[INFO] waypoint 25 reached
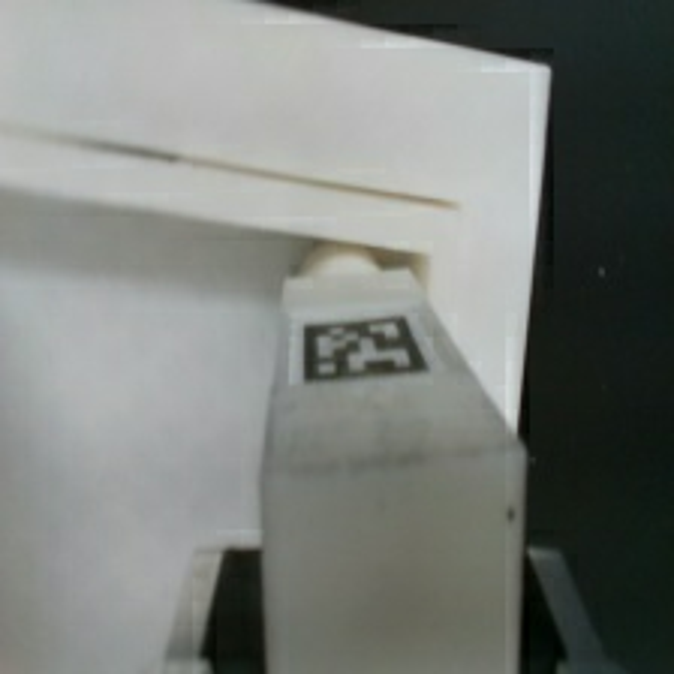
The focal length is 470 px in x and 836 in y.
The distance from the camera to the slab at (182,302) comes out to 141 millimetres.
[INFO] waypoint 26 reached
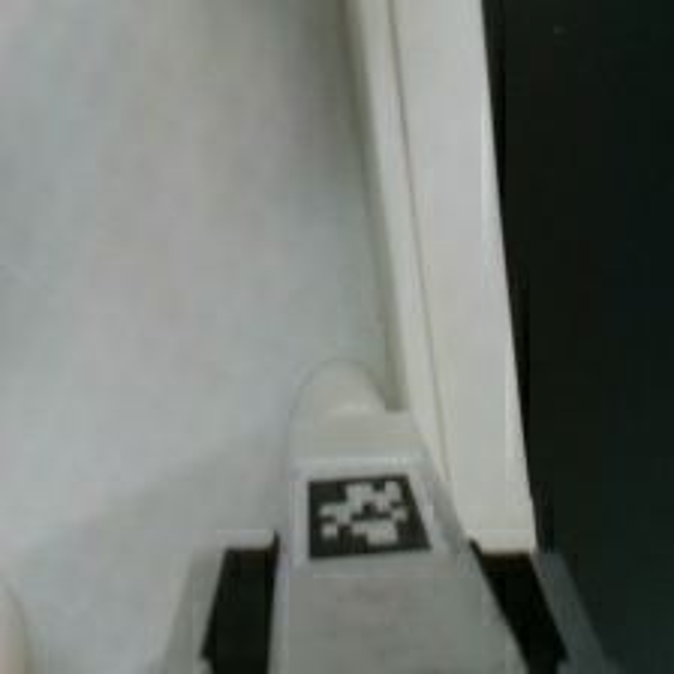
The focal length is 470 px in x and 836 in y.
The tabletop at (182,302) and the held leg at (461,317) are 78 millimetres apart.
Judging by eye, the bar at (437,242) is 118 millimetres from the camera.
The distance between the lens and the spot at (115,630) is 146 millimetres.
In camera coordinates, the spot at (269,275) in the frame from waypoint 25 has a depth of 142 millimetres.
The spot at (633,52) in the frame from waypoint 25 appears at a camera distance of 146 millimetres.
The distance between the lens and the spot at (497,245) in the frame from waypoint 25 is 120 millimetres.
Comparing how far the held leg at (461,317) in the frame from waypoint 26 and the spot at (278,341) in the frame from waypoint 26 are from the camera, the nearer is the held leg at (461,317) in the frame from waypoint 26.
